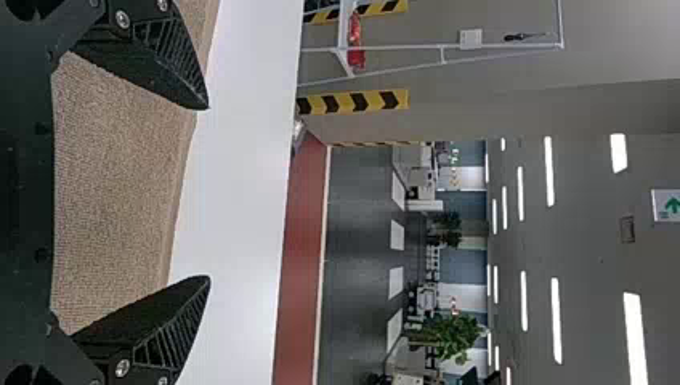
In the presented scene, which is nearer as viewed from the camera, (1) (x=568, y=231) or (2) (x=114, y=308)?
(2) (x=114, y=308)

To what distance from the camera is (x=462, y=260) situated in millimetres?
12026

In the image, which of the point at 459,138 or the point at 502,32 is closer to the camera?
the point at 502,32

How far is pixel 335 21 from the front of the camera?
2.297 meters

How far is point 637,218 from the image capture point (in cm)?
314.3

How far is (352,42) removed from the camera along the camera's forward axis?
78.12 inches

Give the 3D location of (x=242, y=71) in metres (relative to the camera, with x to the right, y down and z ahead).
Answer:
(-0.120, -0.141, 0.409)

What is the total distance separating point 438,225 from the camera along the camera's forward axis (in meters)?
12.270

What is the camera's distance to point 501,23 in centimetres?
199.5

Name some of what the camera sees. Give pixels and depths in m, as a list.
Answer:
- ceiling (592, 185): 4.142 m

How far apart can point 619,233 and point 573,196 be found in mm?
1464

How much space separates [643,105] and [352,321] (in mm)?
3311

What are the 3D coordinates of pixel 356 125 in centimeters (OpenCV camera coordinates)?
(8.3, -46.8, 250.4)

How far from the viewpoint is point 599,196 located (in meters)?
3.971

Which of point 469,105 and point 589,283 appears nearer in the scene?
point 469,105

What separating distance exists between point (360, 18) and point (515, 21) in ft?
3.073

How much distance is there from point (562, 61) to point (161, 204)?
85.20 inches

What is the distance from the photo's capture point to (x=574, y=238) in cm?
470.1
